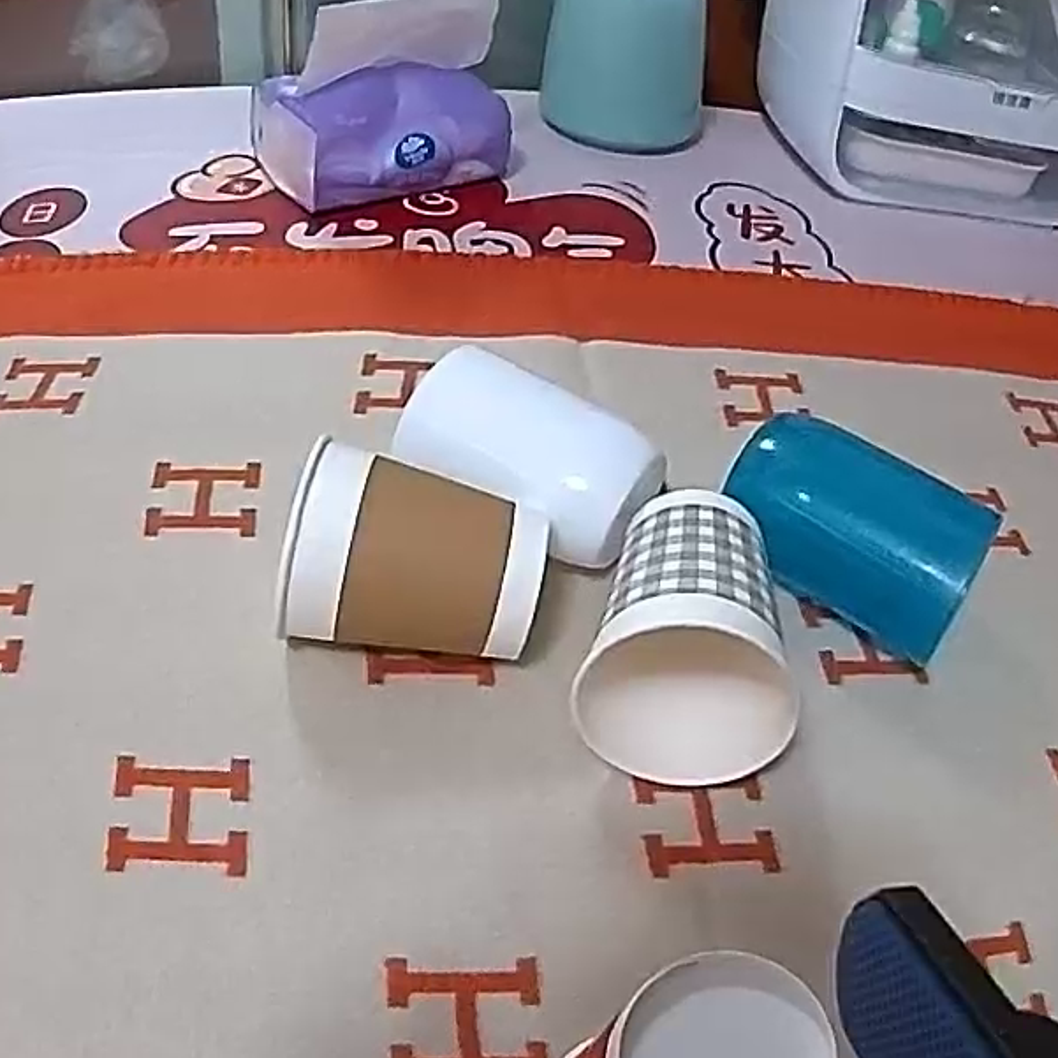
### Suppose a cable pulls the brown-sleeved paper cup near (398, 560) and the purple tissue pack toward the lens at the same speed. Does the purple tissue pack arrive first?
no

### Comparing closeness to the camera, which of these claims is accurate: the purple tissue pack is nearer or the white cup near (486, 425) is nearer?
the white cup is nearer

